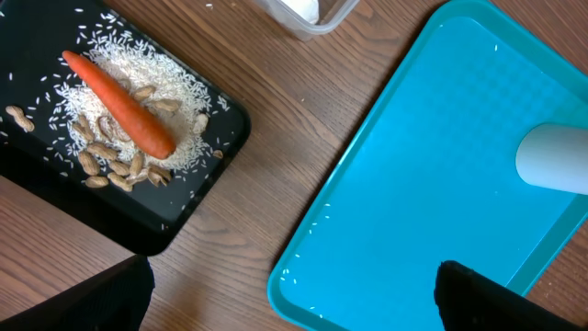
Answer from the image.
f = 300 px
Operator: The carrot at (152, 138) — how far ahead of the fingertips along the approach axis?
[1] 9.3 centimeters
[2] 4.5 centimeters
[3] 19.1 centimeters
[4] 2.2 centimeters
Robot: [3]
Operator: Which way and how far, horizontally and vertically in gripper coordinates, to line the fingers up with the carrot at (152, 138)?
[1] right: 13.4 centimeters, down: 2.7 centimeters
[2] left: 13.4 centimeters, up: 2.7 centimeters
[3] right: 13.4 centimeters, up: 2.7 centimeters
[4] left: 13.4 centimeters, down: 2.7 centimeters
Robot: [4]
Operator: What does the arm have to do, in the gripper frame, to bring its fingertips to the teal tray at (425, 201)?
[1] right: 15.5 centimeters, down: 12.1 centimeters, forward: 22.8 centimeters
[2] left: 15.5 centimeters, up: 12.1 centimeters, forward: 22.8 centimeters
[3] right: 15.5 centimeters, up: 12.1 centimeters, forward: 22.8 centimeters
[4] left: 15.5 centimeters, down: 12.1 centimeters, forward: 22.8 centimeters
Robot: [1]
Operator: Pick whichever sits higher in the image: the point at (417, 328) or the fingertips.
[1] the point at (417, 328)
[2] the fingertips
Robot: [2]
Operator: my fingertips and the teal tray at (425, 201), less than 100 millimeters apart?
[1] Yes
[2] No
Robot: [2]
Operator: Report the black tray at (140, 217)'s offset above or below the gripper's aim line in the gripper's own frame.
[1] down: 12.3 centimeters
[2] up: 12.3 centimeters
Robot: [1]
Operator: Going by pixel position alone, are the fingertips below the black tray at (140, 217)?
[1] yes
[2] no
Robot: [1]
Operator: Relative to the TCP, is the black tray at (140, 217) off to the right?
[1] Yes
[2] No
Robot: [2]
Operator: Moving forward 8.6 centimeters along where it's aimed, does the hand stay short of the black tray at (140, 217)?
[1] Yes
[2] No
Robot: [1]
